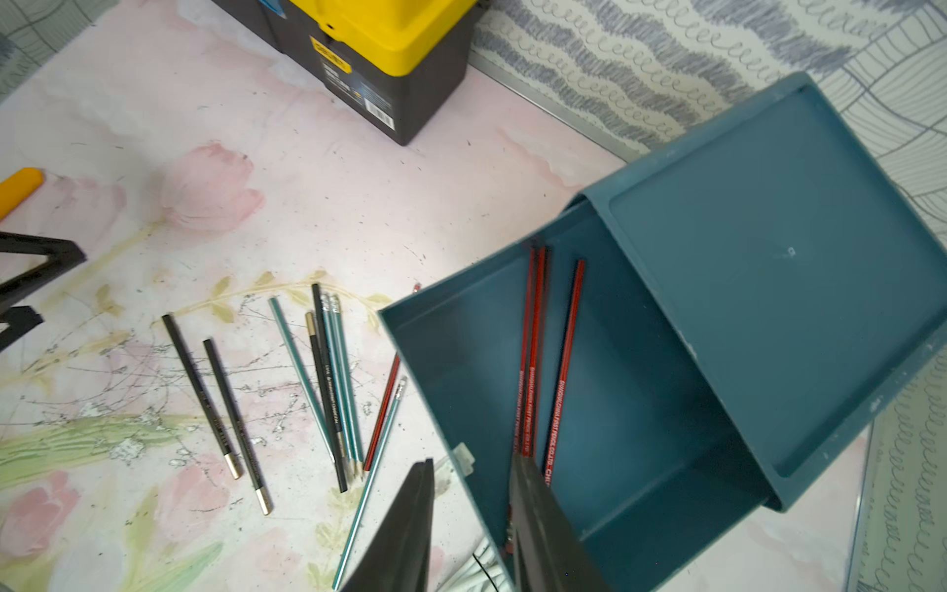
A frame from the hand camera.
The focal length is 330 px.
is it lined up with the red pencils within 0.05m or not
nope
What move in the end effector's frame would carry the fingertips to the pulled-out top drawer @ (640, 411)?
right: 0.122m; down: 0.092m; forward: 0.115m
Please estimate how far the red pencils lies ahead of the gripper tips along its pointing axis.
0.128m
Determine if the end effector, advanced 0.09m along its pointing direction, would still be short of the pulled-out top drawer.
yep
